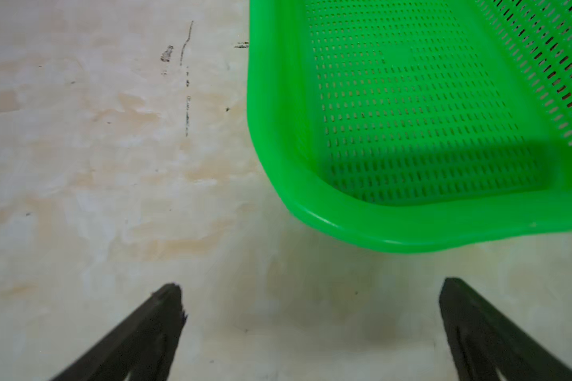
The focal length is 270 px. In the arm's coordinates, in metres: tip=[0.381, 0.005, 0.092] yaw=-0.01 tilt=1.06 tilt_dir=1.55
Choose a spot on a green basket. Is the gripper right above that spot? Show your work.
Green basket: pixel (469, 64)
Where the gripper would land: (303, 321)
Gap right in the picture ≈ 0.161 m
Gap up in the picture ≈ 0.203 m
Picture right, in the arm's axes = (cos(yaw), sin(yaw)) = (cos(-0.01), sin(-0.01)) = (1.000, -0.010)
Picture up, in the arm's axes = (-sin(yaw), cos(yaw)) = (0.010, 1.000)
Move = gap right * picture right + gap up * picture up = 0.161 * (1.000, -0.010) + 0.203 * (0.010, 1.000) = (0.163, 0.201) m
Target = tip + move = (0.381, 0.005) + (0.163, 0.201) = (0.544, 0.206) m
Length of the move = sqrt(0.163^2 + 0.201^2) = 0.259 m
Lined up (within 0.02 m)? 0.259 >= 0.02, so no
